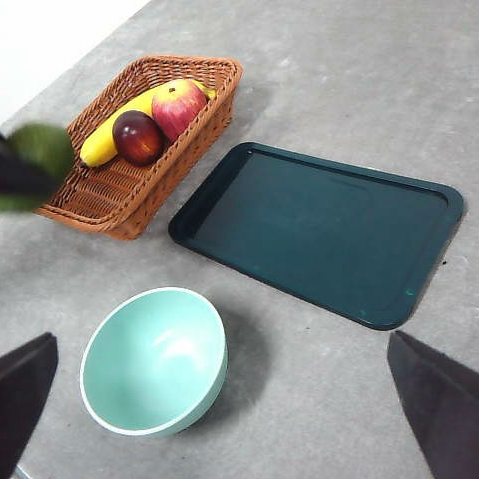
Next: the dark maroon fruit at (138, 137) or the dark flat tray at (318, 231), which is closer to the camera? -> the dark flat tray
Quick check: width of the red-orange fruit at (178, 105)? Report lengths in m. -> 0.065 meters
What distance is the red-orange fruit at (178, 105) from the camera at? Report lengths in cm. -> 53.2 centimeters
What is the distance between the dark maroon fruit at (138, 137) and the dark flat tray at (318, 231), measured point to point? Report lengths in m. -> 0.245 meters
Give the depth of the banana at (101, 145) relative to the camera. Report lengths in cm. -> 57.1 centimeters
